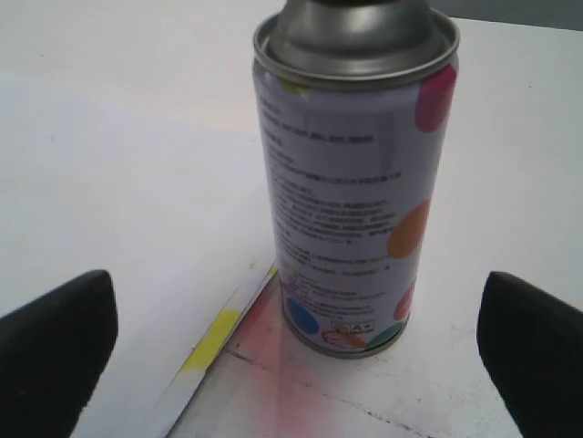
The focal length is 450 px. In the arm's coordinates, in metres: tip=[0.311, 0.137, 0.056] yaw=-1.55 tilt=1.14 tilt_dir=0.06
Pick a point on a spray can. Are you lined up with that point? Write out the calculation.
Spray can: at (351, 174)
Where the gripper would land if lowered vertically: (304, 428)
Offset right in the picture ≈ 0.017 m
Offset up in the picture ≈ 0.033 m
Picture right, in the arm's axes = (cos(yaw), sin(yaw)) = (cos(-1.55), sin(-1.55)) = (0.021, -1.000)
Picture up, in the arm's axes = (-sin(yaw), cos(yaw)) = (1.000, 0.021)
Move = offset right × picture right + offset up × picture up = 0.017 × (0.021, -1.000) + 0.033 × (1.000, 0.021) = (0.033, -0.016) m
Target = tip + move = (0.311, 0.137) + (0.033, -0.016) = (0.344, 0.121) m
Length of the move = √(0.033² + (-0.016)²) = 0.037 m
Lined up (within 0.02 m)? 0.037 ≥ 0.02, so no
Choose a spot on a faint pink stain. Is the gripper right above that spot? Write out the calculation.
Faint pink stain: at (301, 384)
Where the gripper would land if lowered vertically: (304, 428)
Offset right in the picture ≈ -0.001 m
Offset up in the picture ≈ 0.017 m
Picture right, in the arm's axes = (cos(yaw), sin(yaw)) = (cos(-1.55), sin(-1.55)) = (0.021, -1.000)
Picture up, in the arm's axes = (-sin(yaw), cos(yaw)) = (1.000, 0.021)
Move = offset right × picture right + offset up × picture up = -0.001 × (0.021, -1.000) + 0.017 × (1.000, 0.021) = (0.017, 0.001) m
Target = tip + move = (0.311, 0.137) + (0.017, 0.001) = (0.328, 0.138) m
Length of the move = √(0.017² + 0.001²) = 0.017 m
Lined up (within 0.02 m)? 0.017 < 0.02, so yes
